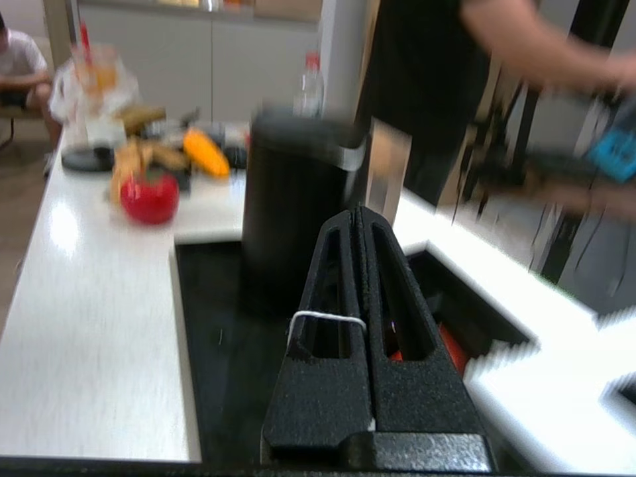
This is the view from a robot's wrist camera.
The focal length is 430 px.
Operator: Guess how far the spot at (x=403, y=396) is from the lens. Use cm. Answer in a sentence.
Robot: The spot at (x=403, y=396) sits about 7.1 centimeters away.
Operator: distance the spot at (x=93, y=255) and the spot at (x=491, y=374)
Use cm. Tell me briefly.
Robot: About 48.8 centimeters.
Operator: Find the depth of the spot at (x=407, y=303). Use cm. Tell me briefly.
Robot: About 9.5 centimeters from the camera.
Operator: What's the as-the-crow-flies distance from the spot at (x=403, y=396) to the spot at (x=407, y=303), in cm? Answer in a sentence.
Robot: That's roughly 2.7 centimeters.
